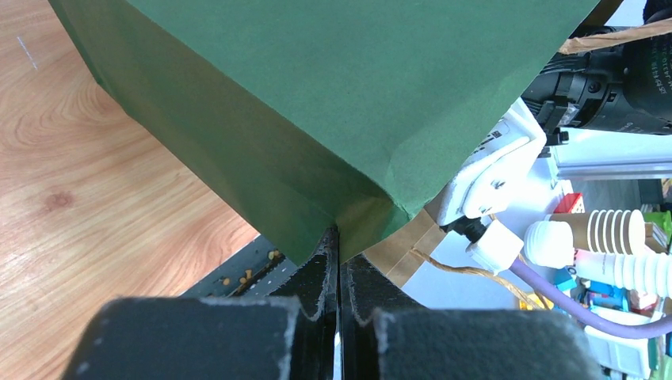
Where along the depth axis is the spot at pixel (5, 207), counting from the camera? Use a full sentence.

From where the picture was taken, the spot at pixel (5, 207) is about 23.0 centimeters away.

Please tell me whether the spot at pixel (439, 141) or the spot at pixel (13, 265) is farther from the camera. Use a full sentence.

Of the spot at pixel (439, 141) and the spot at pixel (13, 265), the camera is farther from the spot at pixel (13, 265).

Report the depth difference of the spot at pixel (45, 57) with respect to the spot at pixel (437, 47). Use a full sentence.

The difference in camera distance, the spot at pixel (45, 57) minus the spot at pixel (437, 47), is 13.6 centimeters.

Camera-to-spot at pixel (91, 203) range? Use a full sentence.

The spot at pixel (91, 203) appears at a camera distance of 25.9 centimeters.

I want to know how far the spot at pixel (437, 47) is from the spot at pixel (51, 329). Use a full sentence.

Between the spot at pixel (437, 47) and the spot at pixel (51, 329), the distance is 31.3 centimeters.

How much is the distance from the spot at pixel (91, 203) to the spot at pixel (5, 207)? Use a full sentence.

The vector from the spot at pixel (91, 203) to the spot at pixel (5, 207) has a length of 4.7 centimeters.

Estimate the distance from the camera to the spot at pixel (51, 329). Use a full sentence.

From the viewpoint of this photo, the spot at pixel (51, 329) is 24.5 centimeters away.

